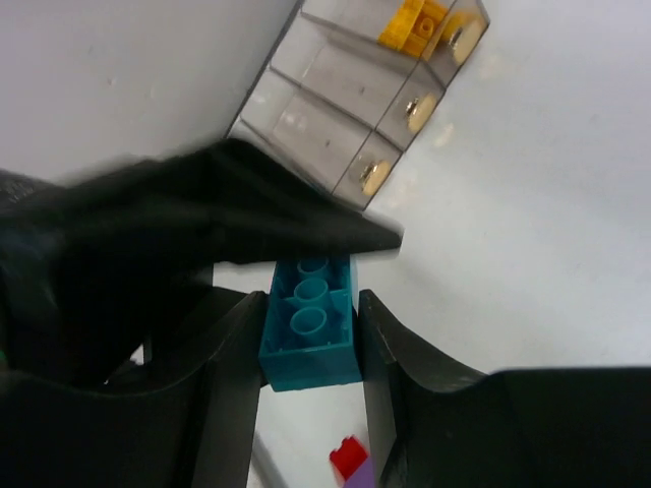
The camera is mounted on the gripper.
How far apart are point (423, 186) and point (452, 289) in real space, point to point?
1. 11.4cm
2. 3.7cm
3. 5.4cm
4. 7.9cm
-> 1. 11.4cm
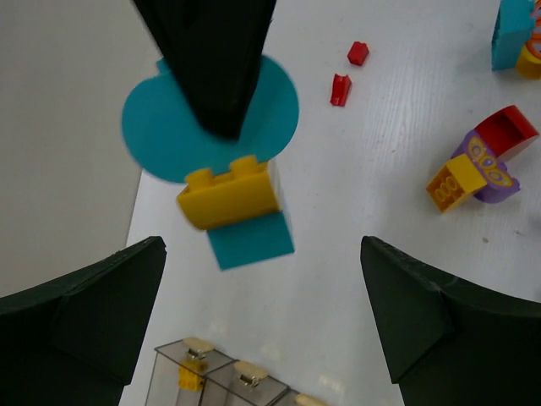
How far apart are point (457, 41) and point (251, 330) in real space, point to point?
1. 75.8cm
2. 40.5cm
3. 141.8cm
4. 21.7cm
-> 2. 40.5cm
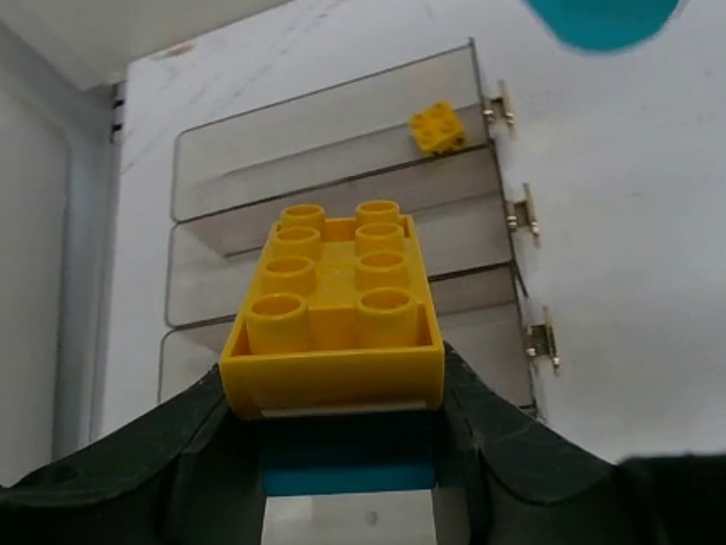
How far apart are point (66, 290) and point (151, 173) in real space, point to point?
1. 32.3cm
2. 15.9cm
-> 2. 15.9cm
